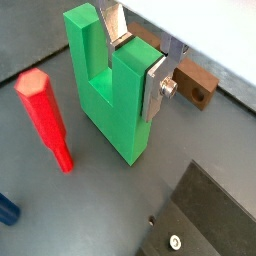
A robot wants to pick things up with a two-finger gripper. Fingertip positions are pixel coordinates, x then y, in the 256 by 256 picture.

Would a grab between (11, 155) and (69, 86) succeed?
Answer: Yes

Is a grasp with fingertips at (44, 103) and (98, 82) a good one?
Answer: No

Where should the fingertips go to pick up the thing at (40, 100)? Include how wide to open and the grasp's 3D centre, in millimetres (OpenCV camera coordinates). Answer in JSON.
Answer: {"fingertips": [[20, 132], [70, 103]], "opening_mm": 45, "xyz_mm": [-69, -8, 137]}

